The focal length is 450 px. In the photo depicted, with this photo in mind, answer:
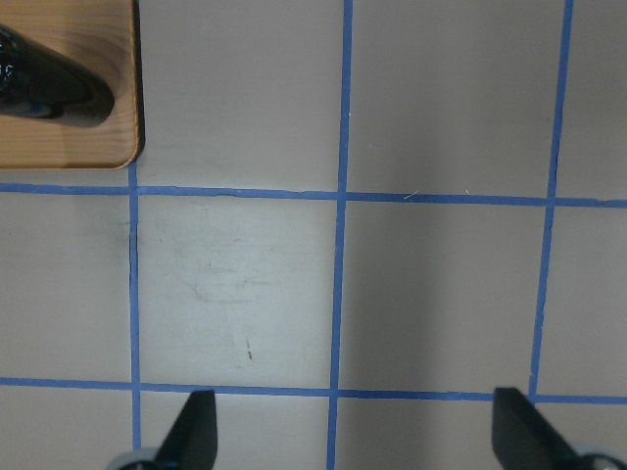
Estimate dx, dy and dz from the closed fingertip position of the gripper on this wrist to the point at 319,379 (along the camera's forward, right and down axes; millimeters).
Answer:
(387, -9, 117)

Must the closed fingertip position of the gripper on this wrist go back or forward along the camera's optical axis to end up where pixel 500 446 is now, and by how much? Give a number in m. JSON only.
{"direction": "back", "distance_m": 0.020}

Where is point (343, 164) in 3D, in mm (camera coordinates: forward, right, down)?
(517, 29, -79)

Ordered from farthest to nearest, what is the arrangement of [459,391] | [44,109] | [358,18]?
[459,391] → [358,18] → [44,109]

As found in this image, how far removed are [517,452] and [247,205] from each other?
16.95 inches

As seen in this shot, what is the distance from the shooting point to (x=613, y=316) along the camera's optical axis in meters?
0.535

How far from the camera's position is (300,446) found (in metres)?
0.558

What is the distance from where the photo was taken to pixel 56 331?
543 millimetres

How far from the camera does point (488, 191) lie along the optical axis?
1.703 ft

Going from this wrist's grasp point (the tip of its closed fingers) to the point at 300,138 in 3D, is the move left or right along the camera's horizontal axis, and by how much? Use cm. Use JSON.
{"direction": "left", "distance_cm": 3.2}

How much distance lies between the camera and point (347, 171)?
1.700 feet

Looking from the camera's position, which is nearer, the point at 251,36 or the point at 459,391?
the point at 251,36

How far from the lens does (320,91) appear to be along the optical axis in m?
0.508

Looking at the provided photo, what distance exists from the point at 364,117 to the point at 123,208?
0.971ft

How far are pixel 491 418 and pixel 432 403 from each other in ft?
0.244

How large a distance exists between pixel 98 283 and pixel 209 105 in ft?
0.810

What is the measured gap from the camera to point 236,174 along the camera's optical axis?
1.705 ft

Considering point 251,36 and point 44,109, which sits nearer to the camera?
point 44,109

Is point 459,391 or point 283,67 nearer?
point 283,67

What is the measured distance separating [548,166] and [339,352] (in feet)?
1.059

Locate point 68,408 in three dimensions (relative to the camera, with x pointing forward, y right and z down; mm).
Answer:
(555, -307, 215)

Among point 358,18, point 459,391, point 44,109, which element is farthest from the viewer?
point 459,391

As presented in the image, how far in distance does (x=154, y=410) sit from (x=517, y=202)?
50.0cm

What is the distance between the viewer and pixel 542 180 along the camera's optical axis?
0.517 metres

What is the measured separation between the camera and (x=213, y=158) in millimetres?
518

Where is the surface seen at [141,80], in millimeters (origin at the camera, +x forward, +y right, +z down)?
(510, -198, -173)

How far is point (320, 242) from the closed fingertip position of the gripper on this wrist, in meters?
0.371
